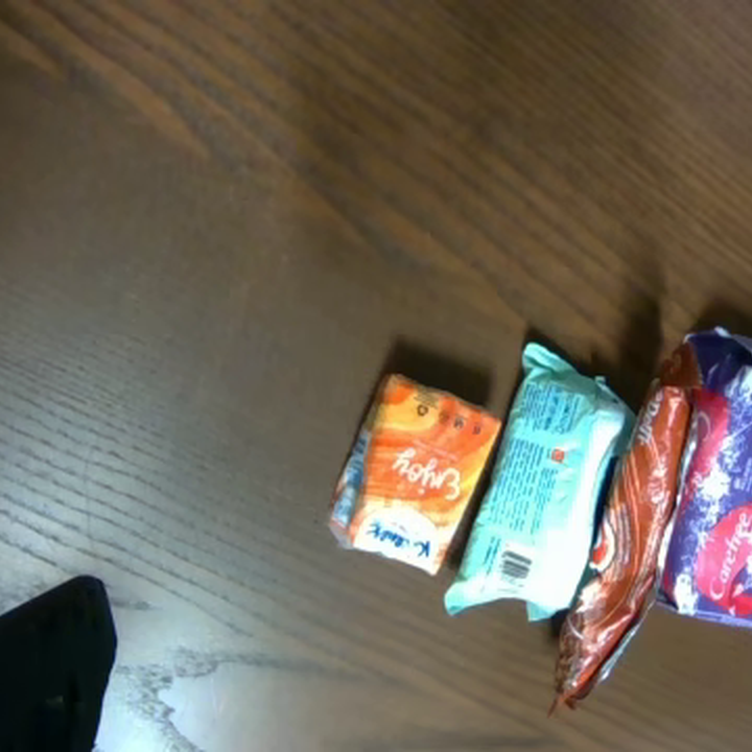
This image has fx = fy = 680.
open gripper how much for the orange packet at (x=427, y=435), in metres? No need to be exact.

0.05 m

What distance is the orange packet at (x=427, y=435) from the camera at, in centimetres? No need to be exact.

28 cm

